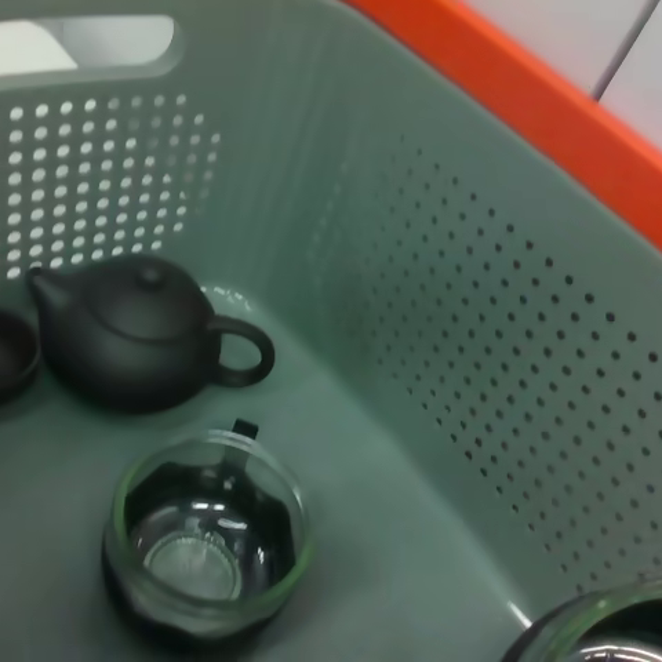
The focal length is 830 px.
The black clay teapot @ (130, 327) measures 8.6cm across.
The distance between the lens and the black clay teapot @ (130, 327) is 35.0cm.
